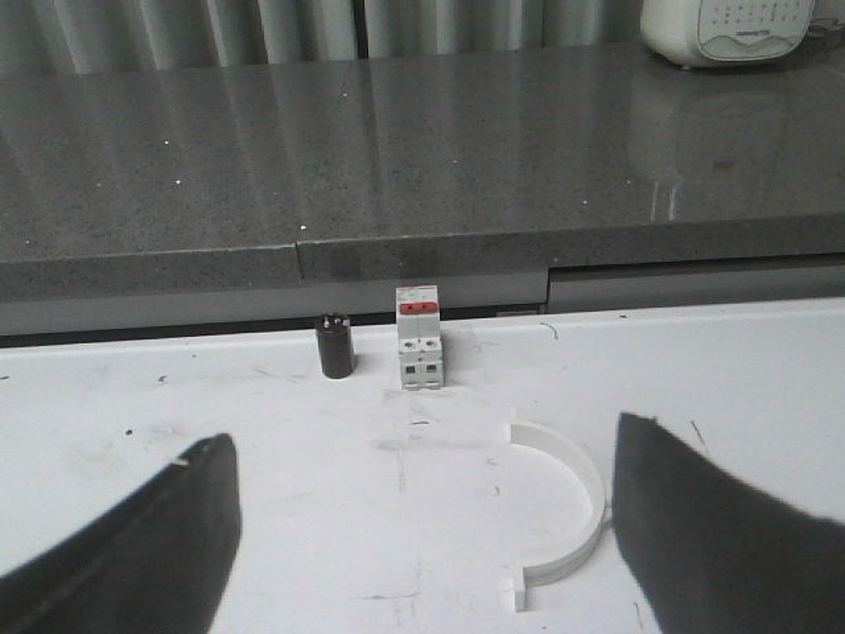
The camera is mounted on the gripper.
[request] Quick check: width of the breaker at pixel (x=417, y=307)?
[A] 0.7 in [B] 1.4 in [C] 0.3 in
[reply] [B] 1.4 in
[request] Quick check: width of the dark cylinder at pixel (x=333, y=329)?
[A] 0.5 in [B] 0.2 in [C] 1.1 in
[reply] [C] 1.1 in
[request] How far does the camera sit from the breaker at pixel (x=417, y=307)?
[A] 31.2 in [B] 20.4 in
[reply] [B] 20.4 in
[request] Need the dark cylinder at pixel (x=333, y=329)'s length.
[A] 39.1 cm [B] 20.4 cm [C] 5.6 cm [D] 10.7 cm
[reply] [C] 5.6 cm
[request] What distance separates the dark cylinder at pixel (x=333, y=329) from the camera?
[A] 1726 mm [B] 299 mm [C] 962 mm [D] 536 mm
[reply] [D] 536 mm
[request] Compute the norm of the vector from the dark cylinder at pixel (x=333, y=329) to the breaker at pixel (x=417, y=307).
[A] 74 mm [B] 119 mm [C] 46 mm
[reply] [A] 74 mm
